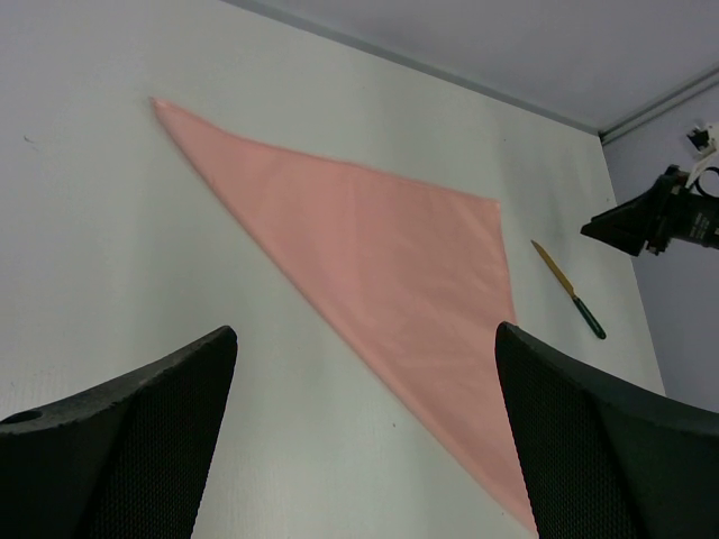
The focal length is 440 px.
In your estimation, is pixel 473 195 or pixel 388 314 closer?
pixel 388 314

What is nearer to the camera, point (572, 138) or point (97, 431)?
point (97, 431)

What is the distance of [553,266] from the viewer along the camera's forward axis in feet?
2.24

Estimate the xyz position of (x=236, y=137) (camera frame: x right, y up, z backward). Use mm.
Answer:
(-141, 147, -477)

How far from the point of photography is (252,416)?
1.331 feet

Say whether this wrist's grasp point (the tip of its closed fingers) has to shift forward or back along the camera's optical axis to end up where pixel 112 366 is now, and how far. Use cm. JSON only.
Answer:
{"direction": "forward", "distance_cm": 21.2}

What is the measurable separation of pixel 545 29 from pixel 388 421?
0.60 m

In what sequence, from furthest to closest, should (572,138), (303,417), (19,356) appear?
(572,138) > (303,417) > (19,356)

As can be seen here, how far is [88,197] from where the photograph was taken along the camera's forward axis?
1.274 ft

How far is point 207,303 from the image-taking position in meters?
0.41

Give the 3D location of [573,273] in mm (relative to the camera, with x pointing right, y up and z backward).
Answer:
(336, -2, -710)

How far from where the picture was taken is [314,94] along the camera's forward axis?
1.802 ft

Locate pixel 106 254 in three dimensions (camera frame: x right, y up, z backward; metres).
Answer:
(-0.227, 0.016, -0.383)

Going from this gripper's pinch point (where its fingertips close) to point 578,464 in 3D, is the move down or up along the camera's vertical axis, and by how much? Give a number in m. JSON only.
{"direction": "down", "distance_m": 0.021}

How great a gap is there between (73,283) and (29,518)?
36.2cm

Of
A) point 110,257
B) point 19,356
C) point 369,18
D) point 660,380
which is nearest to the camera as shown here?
point 19,356

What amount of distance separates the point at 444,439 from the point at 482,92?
560 millimetres

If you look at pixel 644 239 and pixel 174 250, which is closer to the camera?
pixel 174 250

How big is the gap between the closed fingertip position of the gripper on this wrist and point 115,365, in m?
0.30

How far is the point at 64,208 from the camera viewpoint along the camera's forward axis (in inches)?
14.84

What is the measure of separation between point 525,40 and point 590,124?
0.32m

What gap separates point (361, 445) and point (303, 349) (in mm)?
114

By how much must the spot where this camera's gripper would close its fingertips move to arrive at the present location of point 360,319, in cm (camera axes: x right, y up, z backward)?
(-0.5, -3.4, -34.1)

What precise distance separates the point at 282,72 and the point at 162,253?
275mm

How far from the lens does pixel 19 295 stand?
0.34m

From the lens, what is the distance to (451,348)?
1.778 feet

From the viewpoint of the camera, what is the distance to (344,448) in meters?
0.44
